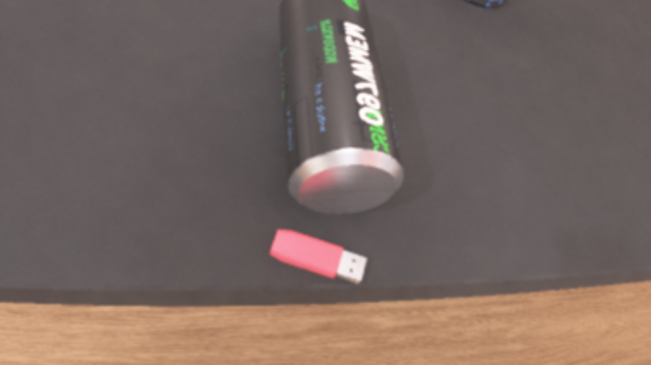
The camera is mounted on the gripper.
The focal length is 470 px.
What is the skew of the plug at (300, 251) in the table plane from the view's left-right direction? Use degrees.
15°
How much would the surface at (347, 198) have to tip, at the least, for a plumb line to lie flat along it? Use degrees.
0°
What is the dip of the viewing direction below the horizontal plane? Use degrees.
57°
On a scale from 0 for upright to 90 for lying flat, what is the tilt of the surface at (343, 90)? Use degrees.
82°
